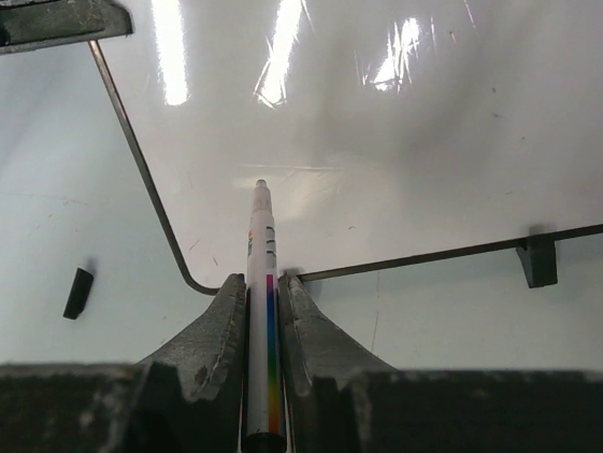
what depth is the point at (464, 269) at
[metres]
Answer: Maybe 0.306 metres.
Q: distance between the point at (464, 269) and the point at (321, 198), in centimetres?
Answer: 10.5 centimetres or so.
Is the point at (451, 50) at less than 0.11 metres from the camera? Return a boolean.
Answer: False
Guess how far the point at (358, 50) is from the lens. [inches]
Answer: Roughly 9.7 inches.
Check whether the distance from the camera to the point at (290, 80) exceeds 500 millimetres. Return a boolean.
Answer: False
